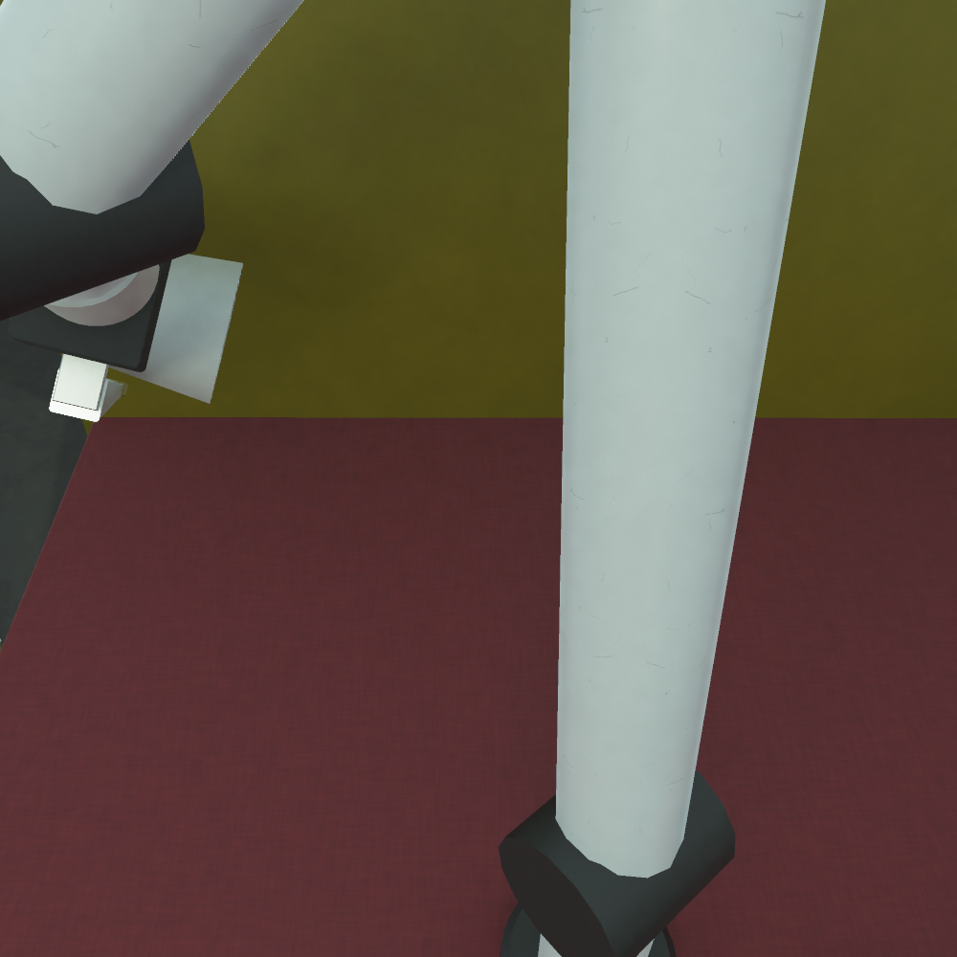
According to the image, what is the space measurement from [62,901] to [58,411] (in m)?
0.251

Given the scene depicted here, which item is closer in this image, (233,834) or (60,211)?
(60,211)

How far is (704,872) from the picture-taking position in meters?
0.363

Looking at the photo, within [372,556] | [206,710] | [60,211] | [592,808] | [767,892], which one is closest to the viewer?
[60,211]

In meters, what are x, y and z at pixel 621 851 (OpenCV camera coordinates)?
(0.049, 0.127, 0.332)

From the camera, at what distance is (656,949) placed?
1.470ft

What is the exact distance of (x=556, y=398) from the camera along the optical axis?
2.527ft

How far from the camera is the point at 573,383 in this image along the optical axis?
0.232 meters

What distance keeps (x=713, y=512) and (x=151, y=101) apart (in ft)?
0.527

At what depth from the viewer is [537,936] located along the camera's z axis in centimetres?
45.1

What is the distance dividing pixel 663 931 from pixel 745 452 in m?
0.307

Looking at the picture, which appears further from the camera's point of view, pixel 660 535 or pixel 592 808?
pixel 592 808

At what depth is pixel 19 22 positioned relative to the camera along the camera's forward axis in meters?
0.207

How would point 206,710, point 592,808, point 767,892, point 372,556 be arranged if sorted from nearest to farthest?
point 592,808
point 767,892
point 206,710
point 372,556

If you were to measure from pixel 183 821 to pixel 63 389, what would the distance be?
0.245 m

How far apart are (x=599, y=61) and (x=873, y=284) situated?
592 millimetres

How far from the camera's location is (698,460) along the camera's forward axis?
0.228 meters

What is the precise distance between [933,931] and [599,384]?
42.0cm

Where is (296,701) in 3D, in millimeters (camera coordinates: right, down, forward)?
(-109, 134, 582)

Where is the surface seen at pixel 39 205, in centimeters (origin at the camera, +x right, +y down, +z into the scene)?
(-10.4, -6.5, 23.1)

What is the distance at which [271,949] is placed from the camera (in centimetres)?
47.7

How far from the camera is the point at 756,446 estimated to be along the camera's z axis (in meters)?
0.764
